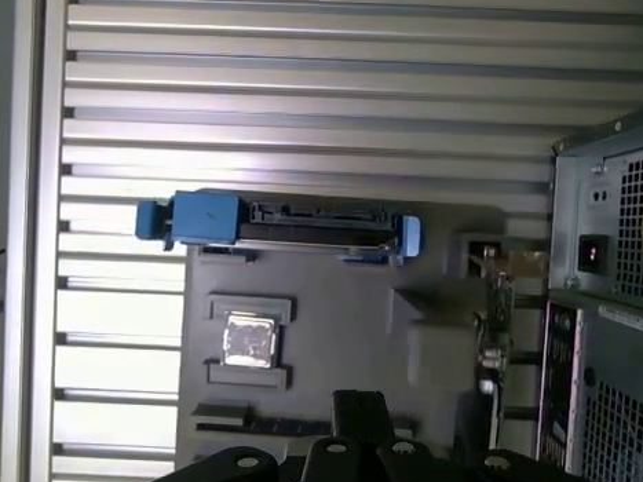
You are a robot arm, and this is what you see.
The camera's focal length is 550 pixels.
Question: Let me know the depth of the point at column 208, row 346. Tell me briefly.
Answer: I'd estimate 0.368 m.

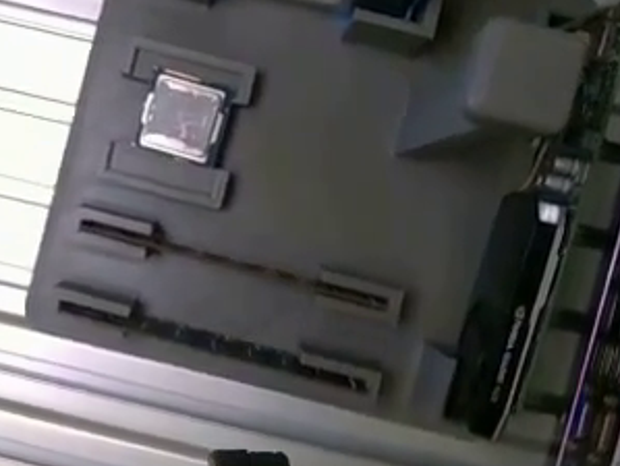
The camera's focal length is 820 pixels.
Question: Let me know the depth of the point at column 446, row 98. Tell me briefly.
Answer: I'd estimate 0.303 m.

